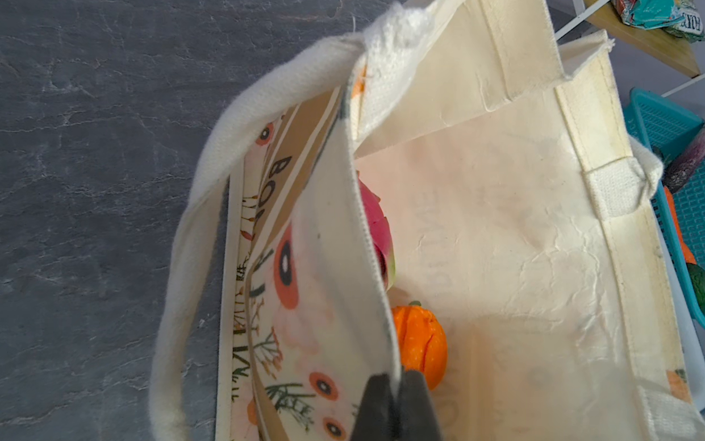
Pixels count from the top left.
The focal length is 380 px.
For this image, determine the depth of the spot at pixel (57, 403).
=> 29.5 centimeters
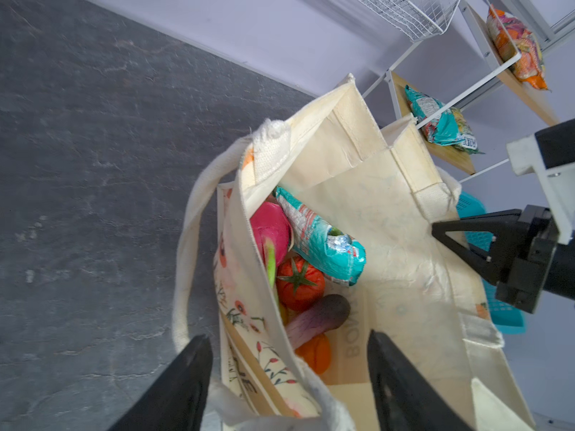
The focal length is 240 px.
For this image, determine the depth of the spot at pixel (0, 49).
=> 34.5 centimeters
